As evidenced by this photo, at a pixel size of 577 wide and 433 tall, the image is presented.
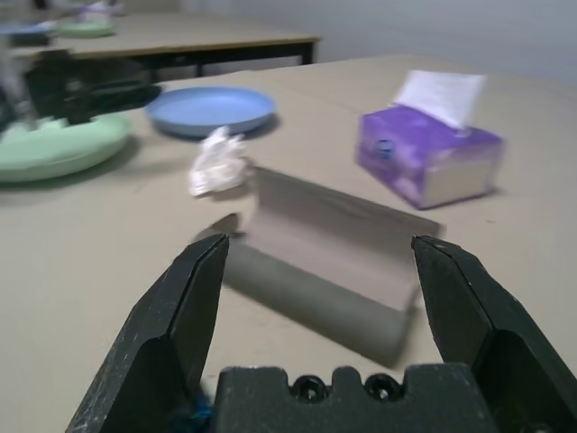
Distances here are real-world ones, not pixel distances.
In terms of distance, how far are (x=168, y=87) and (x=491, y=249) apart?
0.616 m

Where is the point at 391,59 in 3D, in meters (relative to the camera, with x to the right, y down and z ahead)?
(0.333, -0.474, 1.092)

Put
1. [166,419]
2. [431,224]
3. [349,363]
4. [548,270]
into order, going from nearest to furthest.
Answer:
1. [166,419]
2. [349,363]
3. [431,224]
4. [548,270]

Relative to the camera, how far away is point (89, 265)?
9.99 inches

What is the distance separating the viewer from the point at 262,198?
1.001 feet

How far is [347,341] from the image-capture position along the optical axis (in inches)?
7.93

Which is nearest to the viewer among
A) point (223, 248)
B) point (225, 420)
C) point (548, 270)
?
point (225, 420)

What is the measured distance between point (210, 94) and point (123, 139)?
0.731ft

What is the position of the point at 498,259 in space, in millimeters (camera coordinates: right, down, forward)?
(175, 38, 287)

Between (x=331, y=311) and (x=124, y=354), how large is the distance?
0.484ft

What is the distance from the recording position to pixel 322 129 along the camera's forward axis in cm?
52.3

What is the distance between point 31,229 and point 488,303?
325 mm

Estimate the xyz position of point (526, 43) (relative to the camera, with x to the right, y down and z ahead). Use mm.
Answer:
(800, -557, 1157)

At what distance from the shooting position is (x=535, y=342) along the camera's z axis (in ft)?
0.236

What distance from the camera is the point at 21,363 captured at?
18.7 centimetres

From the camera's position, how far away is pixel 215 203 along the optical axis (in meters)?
0.337

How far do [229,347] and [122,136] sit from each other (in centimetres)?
31.4

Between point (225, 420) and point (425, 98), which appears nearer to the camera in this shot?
point (225, 420)

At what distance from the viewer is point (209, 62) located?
120.1 centimetres

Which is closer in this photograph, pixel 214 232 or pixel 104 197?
pixel 214 232

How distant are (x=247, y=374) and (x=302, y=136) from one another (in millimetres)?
454

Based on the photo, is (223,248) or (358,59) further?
(358,59)

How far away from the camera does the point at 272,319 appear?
0.223 meters
